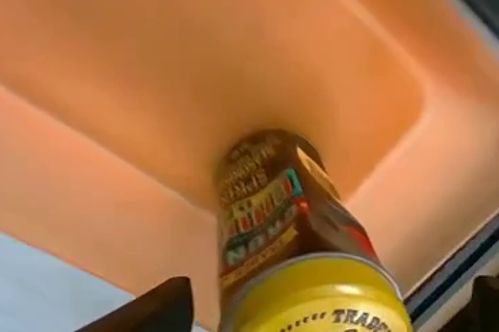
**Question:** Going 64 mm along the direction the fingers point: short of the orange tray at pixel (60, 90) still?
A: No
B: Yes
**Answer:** B

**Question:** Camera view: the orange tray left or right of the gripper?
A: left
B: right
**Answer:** A

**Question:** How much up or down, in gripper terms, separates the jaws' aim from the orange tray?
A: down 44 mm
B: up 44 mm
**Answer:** B

